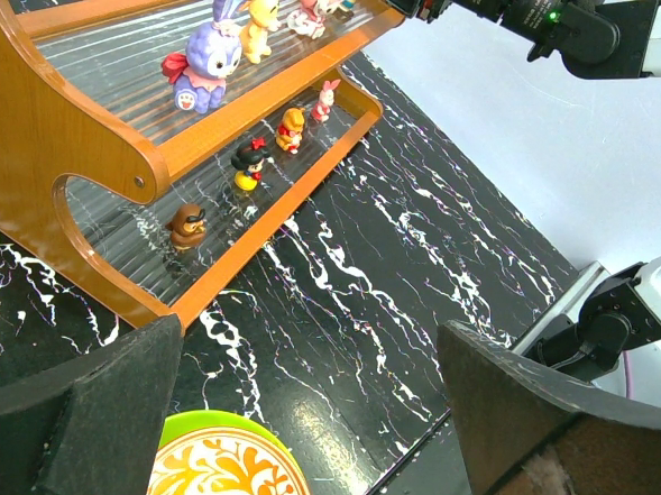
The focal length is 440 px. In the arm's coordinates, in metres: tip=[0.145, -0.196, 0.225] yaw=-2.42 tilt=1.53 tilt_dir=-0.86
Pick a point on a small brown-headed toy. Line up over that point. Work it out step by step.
Small brown-headed toy: pixel (288, 135)
Going straight down, the gripper lands at: (203, 459)
Gap right in the image ≈ 0.038 m
Gap up in the image ≈ 0.364 m
Image right, in the arm's axes = (cos(yaw), sin(yaw)) = (cos(-2.42), sin(-2.42)) = (-0.751, -0.661)
Image up, in the arm's axes = (-sin(yaw), cos(yaw)) = (0.661, -0.751)
Move = gap right · image right + gap up · image up = 0.038 · (-0.751, -0.661) + 0.364 · (0.661, -0.751) = (0.212, -0.298) m
New position = tip + move = (0.145, -0.196) + (0.212, -0.298) = (0.357, -0.494) m
Distance to move = √(0.212² + (-0.298)²) = 0.366 m
Already lined up (within 0.02 m)? 0.366 ≥ 0.02, so no
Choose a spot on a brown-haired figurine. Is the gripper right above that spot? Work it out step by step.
Brown-haired figurine: pixel (186, 227)
Going straight down, the gripper lands at: (203, 459)
Gap right in the image ≈ -0.046 m
Gap up in the image ≈ 0.171 m
Image right, in the arm's axes = (cos(yaw), sin(yaw)) = (cos(-2.42), sin(-2.42)) = (-0.751, -0.661)
Image up, in the arm's axes = (-sin(yaw), cos(yaw)) = (0.661, -0.751)
Move = gap right · image right + gap up · image up = -0.046 · (-0.751, -0.661) + 0.171 · (0.661, -0.751) = (0.148, -0.098) m
New position = tip + move = (0.145, -0.196) + (0.148, -0.098) = (0.293, -0.294) m
Distance to move = √(0.148² + (-0.098)²) = 0.178 m
Lined up (within 0.02 m)? 0.178 ≥ 0.02, so no
